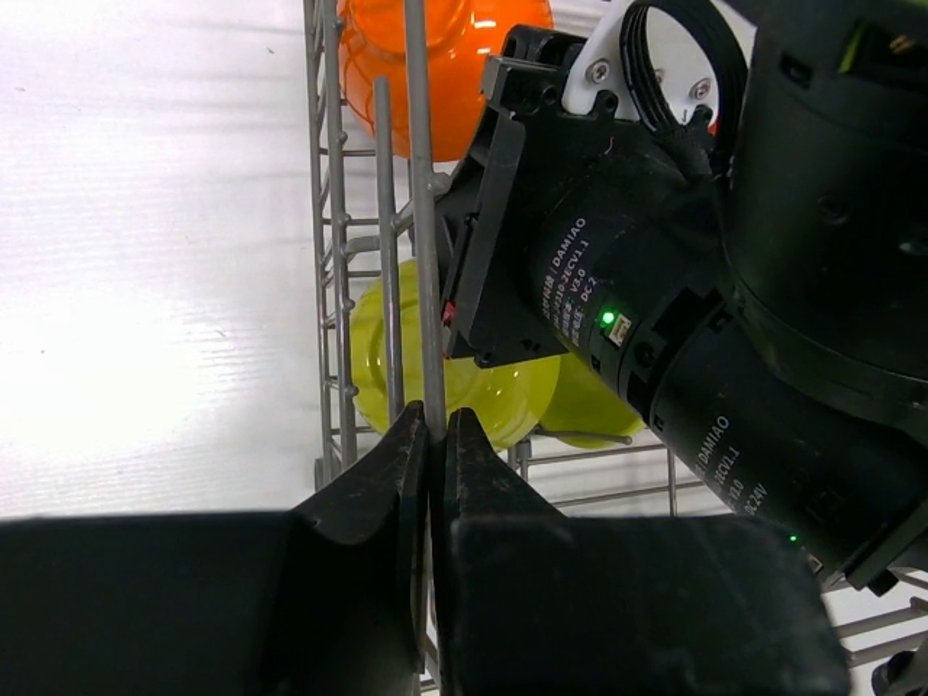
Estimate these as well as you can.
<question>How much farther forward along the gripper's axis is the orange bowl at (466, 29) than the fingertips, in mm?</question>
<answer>185 mm</answer>
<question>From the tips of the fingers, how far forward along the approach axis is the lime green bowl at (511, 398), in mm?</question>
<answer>65 mm</answer>
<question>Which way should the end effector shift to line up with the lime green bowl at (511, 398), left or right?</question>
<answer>right</answer>
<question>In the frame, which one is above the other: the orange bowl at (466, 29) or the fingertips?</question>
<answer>the orange bowl at (466, 29)</answer>
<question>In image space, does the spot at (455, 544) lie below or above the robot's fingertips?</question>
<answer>below</answer>
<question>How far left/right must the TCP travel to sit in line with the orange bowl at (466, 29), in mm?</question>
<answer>right: 6 mm</answer>
